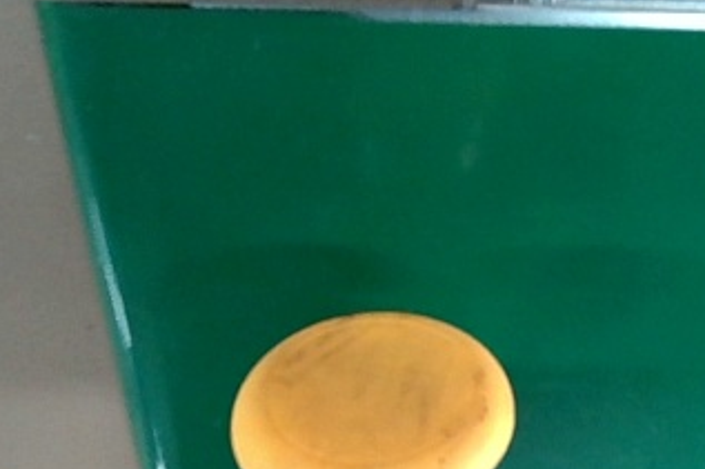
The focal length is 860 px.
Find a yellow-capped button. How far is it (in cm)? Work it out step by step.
Location: (372, 418)
Endpoints: (231, 438), (513, 398)
Size in the image = sqrt((513 - 231)^2 + (438 - 398)^2) = 285 px
Real size ≈ 4.1 cm
Depth = focal length * real size / size in the image = 860 * 4.1 / 285 = 12.4 cm
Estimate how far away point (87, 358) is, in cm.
27.0
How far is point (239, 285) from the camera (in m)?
0.174
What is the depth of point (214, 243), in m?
0.170
